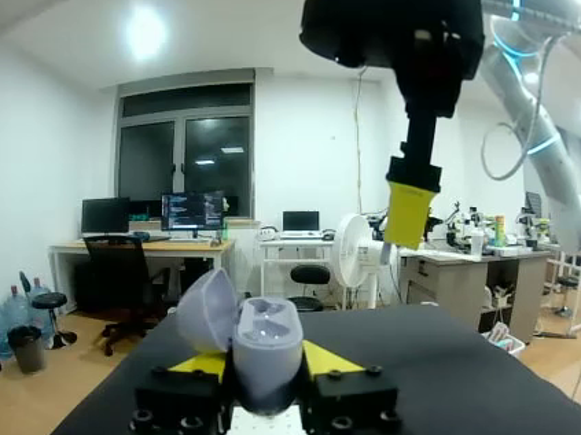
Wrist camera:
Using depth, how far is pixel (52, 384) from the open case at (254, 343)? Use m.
1.91 m
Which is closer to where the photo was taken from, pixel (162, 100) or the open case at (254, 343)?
the open case at (254, 343)
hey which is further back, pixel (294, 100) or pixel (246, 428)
pixel (294, 100)
